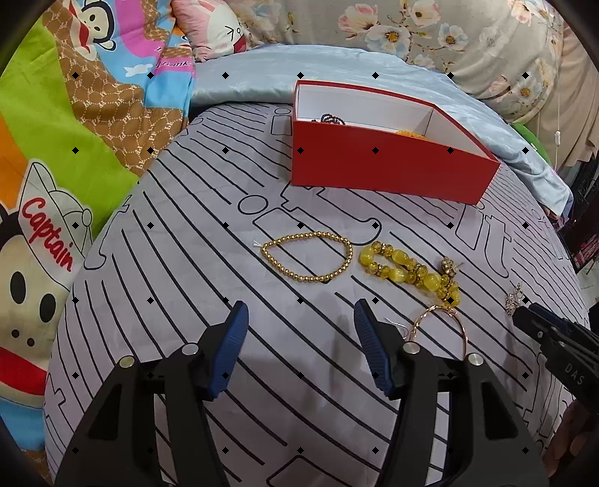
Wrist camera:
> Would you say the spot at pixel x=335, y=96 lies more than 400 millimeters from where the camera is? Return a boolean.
false
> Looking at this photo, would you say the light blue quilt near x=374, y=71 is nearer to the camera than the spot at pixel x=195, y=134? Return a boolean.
false
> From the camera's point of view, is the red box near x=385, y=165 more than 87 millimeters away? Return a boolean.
true
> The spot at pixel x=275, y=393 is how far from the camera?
107 millimeters
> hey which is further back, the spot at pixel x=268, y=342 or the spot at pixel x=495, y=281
the spot at pixel x=495, y=281
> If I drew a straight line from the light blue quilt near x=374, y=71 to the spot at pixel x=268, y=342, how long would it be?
802 millimeters
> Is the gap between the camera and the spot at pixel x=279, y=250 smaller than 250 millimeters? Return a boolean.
true
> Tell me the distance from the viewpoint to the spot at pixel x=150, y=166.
227 millimeters
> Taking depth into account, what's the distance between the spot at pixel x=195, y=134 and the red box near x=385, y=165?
254 millimeters
